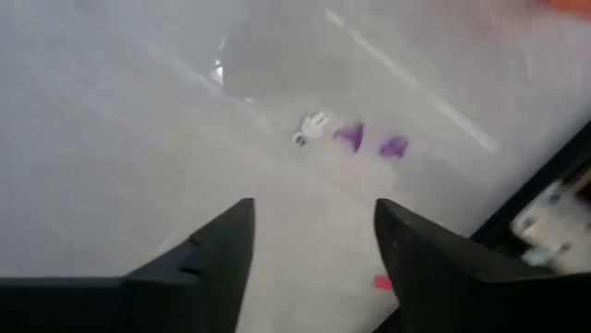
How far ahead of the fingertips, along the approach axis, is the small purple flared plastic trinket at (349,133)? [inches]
approx. 5.6 inches

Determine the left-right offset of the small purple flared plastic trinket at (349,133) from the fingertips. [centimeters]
3.5 centimeters to the right

